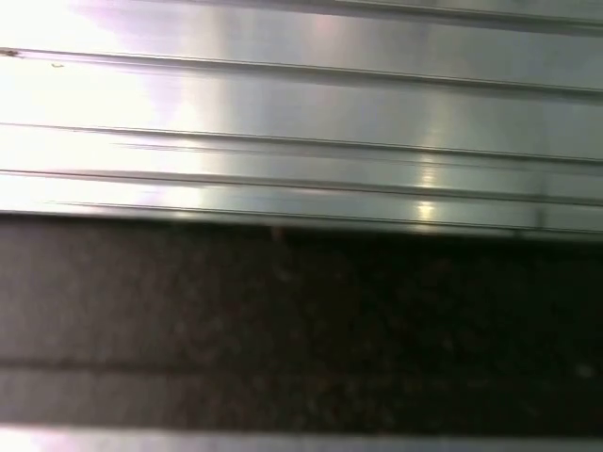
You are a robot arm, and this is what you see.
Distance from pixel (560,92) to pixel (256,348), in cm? Around 21.7 centimetres, point to point.
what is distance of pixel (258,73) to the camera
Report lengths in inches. 7.9 inches.
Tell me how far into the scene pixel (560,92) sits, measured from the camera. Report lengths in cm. The camera is 20.5 centimetres from pixel (560,92).
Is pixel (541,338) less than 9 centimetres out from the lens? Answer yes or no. no
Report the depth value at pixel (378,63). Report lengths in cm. It's 20.1 centimetres away.
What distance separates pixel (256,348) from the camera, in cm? About 19.4 centimetres.
